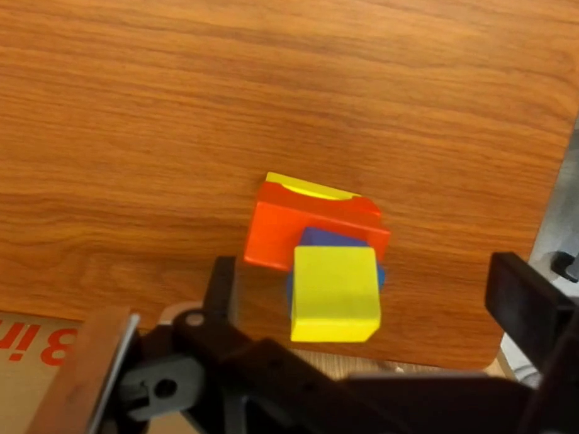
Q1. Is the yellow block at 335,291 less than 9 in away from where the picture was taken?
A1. yes

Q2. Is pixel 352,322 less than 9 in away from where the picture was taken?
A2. yes

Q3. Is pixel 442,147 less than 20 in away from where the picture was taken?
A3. yes

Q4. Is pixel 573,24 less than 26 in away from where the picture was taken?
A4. yes

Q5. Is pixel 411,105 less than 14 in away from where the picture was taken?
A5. yes

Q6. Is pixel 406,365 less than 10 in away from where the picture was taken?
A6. no

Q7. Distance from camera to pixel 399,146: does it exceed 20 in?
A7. no

